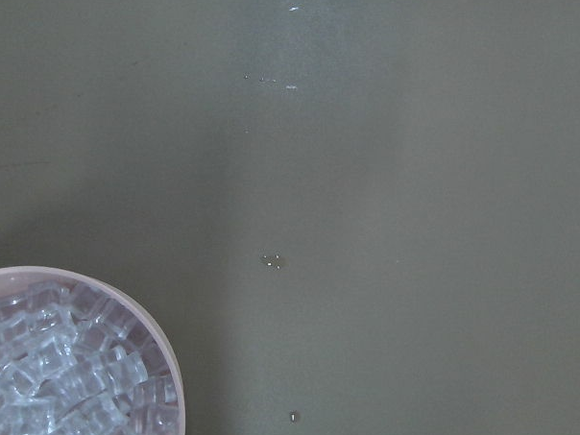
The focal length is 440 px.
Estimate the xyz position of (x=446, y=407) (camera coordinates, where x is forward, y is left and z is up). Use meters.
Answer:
(0.389, -0.137, -0.167)

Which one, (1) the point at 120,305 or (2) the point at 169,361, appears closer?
(2) the point at 169,361

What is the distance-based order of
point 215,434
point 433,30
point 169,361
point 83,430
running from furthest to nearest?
point 433,30
point 215,434
point 83,430
point 169,361

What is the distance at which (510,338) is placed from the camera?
39.4 cm

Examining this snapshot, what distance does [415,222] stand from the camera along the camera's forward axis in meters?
0.394

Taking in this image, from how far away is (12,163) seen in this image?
379 mm

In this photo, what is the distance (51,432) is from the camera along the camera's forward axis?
30.7 cm

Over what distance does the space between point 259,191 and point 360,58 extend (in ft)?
0.494

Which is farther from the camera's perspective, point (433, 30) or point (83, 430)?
point (433, 30)

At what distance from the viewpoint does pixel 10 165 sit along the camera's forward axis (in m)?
0.379

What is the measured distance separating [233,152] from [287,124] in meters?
0.054

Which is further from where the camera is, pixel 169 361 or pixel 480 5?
pixel 480 5

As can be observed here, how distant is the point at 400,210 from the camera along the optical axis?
0.394m

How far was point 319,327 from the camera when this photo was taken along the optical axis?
38.6 centimetres

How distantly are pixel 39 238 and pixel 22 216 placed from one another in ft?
0.079

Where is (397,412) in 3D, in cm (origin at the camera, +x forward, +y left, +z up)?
(38.7, -9.3, -17.0)

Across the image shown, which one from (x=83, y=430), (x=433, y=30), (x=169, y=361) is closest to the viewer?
(x=169, y=361)

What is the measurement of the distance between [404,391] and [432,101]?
25.8cm

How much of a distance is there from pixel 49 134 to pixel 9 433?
23.4 cm

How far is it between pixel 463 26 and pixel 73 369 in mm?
430

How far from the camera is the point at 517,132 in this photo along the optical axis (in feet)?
1.319

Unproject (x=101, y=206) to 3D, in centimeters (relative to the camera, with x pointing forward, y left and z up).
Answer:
(38.1, 16.2, 0.9)

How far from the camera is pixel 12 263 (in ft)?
1.235
